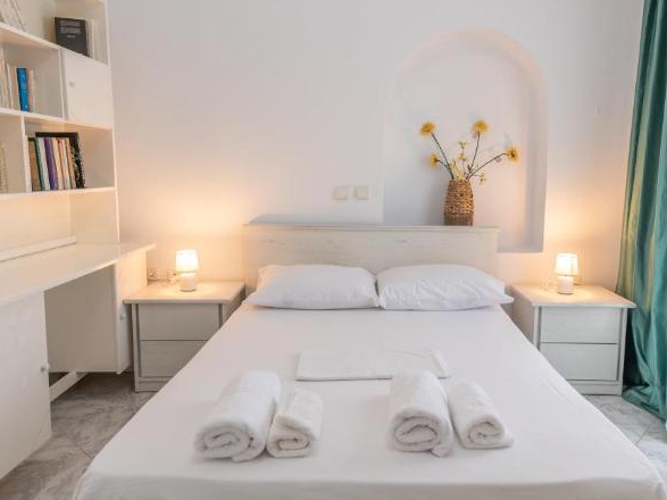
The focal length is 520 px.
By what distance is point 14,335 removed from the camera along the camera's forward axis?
6.24ft

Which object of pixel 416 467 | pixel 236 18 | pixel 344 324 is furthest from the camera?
pixel 236 18

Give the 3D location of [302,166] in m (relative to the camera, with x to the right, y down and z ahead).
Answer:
(-0.16, -0.47, 2.88)

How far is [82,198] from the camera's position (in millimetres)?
2804

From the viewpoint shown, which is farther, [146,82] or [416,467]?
[146,82]

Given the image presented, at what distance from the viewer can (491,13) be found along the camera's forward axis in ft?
8.82

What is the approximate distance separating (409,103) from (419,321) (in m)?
1.34

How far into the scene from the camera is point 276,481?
1195mm

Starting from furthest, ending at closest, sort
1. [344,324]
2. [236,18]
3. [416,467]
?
1. [236,18]
2. [344,324]
3. [416,467]

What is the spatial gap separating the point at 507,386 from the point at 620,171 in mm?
1798

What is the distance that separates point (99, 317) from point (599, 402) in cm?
252

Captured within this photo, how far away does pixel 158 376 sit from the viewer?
275 cm

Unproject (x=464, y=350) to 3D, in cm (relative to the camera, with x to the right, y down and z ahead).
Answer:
(50, 38, 195)

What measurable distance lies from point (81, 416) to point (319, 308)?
1.22 metres

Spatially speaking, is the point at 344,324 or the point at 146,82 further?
the point at 146,82

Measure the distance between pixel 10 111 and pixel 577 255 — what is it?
2813 mm

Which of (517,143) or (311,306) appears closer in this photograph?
(311,306)

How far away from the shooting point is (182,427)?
1427 mm

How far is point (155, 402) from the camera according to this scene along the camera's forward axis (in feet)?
5.24

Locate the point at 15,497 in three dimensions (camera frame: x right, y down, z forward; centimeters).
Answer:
(-112, 87, 196)

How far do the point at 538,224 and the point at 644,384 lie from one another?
1.00 meters

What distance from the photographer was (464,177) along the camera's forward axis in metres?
2.96

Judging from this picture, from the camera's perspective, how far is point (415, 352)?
74.2 inches
